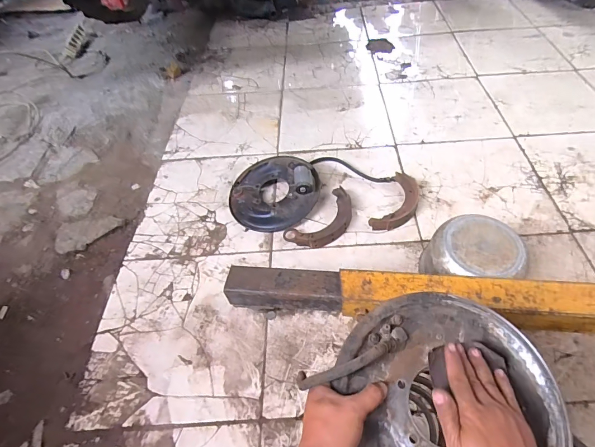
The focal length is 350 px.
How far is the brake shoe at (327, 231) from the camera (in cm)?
98.8
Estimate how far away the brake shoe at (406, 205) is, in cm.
100.0
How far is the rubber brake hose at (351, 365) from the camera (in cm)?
41.7
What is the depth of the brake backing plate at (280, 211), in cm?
104.6
